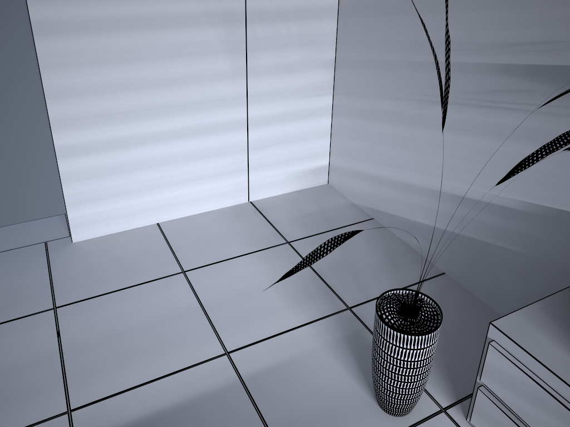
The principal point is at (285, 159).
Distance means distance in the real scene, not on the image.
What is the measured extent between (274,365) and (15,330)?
1.13m

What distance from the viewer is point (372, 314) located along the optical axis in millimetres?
2235

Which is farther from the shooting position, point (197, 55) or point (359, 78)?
point (359, 78)

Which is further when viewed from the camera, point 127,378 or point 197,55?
point 197,55

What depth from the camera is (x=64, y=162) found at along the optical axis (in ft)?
8.32

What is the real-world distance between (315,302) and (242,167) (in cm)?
106

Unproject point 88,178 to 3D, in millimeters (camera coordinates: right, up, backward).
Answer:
(-1053, -106, -2627)

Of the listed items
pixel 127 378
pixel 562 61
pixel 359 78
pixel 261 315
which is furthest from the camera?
pixel 359 78

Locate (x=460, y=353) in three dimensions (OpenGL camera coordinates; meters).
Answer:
(0.73, -0.81, -2.03)

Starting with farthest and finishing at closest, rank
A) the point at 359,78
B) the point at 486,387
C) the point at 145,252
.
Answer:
1. the point at 359,78
2. the point at 145,252
3. the point at 486,387

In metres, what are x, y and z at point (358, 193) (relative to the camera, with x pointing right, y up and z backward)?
(0.47, -0.22, -3.12)

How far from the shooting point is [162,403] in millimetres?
1793

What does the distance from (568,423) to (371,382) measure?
718mm

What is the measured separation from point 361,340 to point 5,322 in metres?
1.56

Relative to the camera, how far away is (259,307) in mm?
2266

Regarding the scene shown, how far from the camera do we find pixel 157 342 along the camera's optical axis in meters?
2.06

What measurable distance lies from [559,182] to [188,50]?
1856 mm

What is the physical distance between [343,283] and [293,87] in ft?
4.02

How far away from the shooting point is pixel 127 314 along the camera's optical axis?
7.26 ft

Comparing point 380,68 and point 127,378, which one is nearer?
point 127,378

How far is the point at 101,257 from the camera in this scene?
2.60 m

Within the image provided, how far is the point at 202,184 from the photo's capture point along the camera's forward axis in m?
2.97

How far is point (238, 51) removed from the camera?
2.76 meters
